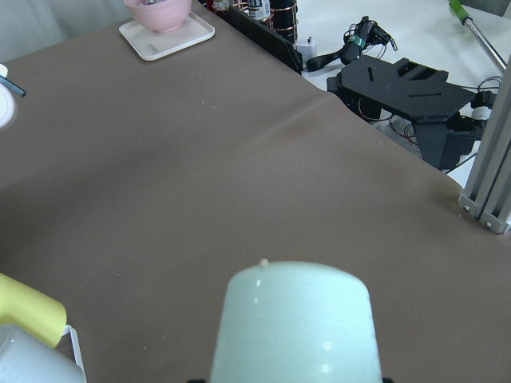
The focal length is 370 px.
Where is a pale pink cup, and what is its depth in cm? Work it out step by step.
Position in the image: (164, 16)
Edges: (133, 15), (187, 15)
Size in the image = 187 - 133 = 54 px
Real size ≈ 14.9 cm
Distance from the camera = focal length * real size / size in the image = 370 * 14.9 / 54 = 102.1 cm
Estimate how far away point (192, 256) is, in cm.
52.3
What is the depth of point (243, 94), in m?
0.79
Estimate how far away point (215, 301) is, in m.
0.47
